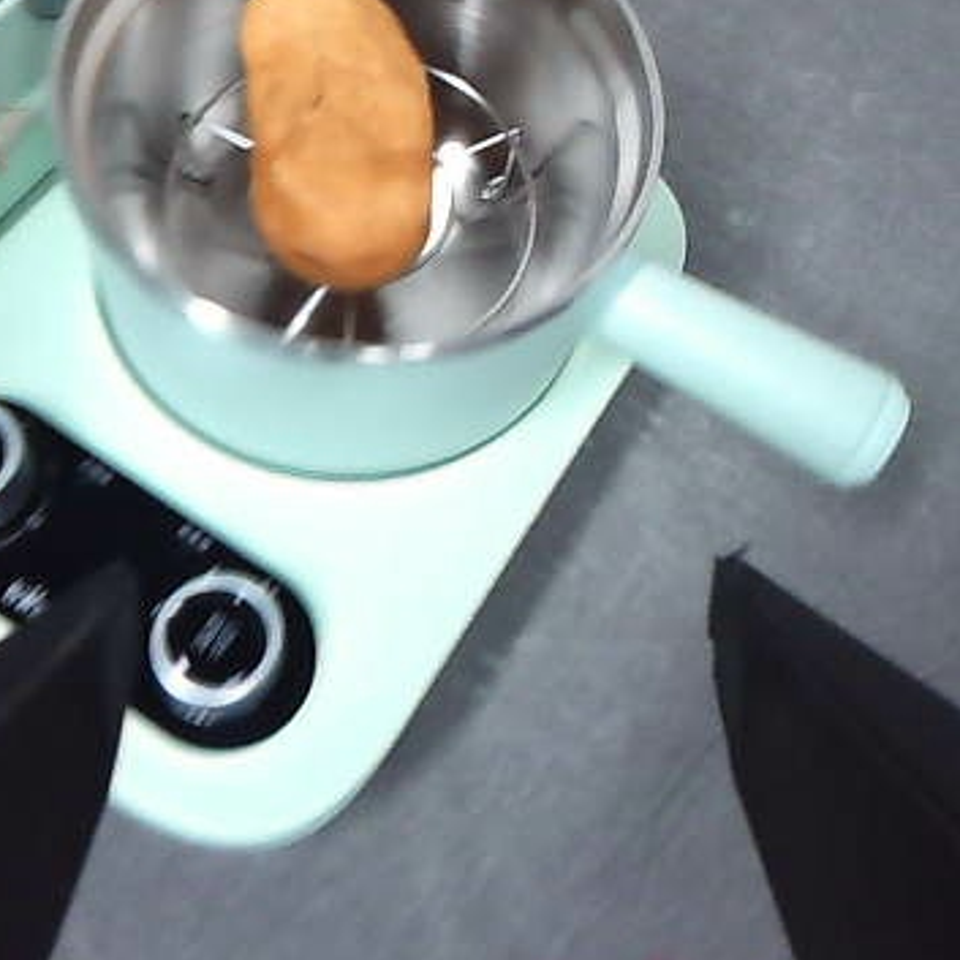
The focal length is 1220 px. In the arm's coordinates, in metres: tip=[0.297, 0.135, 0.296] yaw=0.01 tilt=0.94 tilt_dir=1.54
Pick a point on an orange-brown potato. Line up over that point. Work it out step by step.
Orange-brown potato: at (338, 131)
Spot straight below the gripper: (362, 924)
Offset right in the image ≈ -0.015 m
Offset up in the image ≈ 0.162 m
Image right, in the arm's axes = (cos(yaw), sin(yaw)) = (cos(0.01), sin(0.01)) = (1.000, 0.010)
Image up, in the arm's axes = (-sin(yaw), cos(yaw)) = (-0.010, 1.000)
Move = offset right × image right + offset up × image up = -0.015 × (1.000, 0.010) + 0.162 × (-0.010, 1.000) = (-0.017, 0.162) m
Target = tip + move = (0.297, 0.135) + (-0.017, 0.162) = (0.280, 0.297) m
Distance to move = √((-0.017)² + 0.162²) = 0.163 m
Lined up before moving (within 0.02 m)? 0.163 ≥ 0.02, so no
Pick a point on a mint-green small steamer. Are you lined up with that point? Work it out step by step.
Mint-green small steamer: at (349, 398)
Spot straight below the gripper: (362, 924)
Offset right in the image ≈ -0.010 m
Offset up in the image ≈ 0.101 m
Image right, in the arm's axes = (cos(yaw), sin(yaw)) = (cos(0.01), sin(0.01)) = (1.000, 0.010)
Image up, in the arm's axes = (-sin(yaw), cos(yaw)) = (-0.010, 1.000)
Move = offset right × image right + offset up × image up = -0.010 × (1.000, 0.010) + 0.101 × (-0.010, 1.000) = (-0.011, 0.101) m
Target = tip + move = (0.297, 0.135) + (-0.011, 0.101) = (0.286, 0.236) m
Distance to move = √((-0.011)² + 0.101²) = 0.102 m
Lined up (within 0.02 m)? 0.102 ≥ 0.02, so no
